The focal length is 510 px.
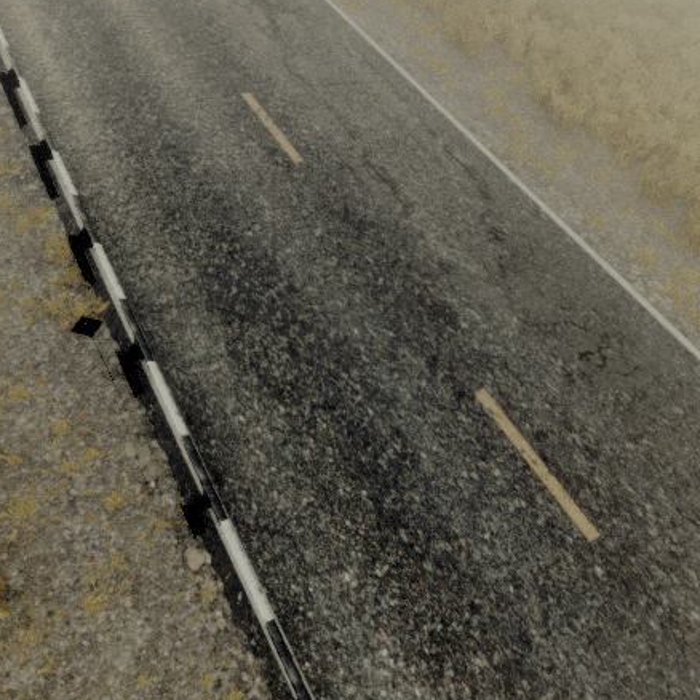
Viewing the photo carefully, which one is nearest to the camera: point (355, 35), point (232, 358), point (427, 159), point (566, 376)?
point (232, 358)

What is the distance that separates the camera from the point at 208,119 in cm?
968

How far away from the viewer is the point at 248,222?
8187 millimetres

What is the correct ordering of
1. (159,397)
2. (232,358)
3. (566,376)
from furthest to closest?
1. (566,376)
2. (232,358)
3. (159,397)

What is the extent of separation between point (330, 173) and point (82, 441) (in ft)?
19.4

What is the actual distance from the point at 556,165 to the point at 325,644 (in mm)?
9707

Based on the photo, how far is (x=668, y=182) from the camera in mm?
9980

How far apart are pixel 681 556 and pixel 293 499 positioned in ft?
14.8

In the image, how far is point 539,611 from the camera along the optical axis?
512 centimetres

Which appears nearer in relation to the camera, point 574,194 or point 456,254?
point 456,254

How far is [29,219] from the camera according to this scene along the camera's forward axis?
7.88m

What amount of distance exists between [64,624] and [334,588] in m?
2.71

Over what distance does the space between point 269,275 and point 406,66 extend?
290 inches

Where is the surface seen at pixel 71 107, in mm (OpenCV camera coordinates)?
(-4915, -4176, 9507)

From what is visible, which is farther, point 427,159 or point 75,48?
point 75,48

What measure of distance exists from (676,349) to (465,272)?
336 centimetres

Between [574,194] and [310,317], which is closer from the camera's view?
[310,317]

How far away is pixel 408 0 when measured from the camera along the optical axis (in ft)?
47.3

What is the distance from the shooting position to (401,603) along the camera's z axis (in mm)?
5040

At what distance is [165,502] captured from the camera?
18.2ft

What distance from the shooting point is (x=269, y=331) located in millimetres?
6979

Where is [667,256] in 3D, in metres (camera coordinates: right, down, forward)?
(5.61, -1.59, 9.44)

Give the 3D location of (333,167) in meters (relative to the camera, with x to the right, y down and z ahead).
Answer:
(-0.30, -3.09, 9.29)
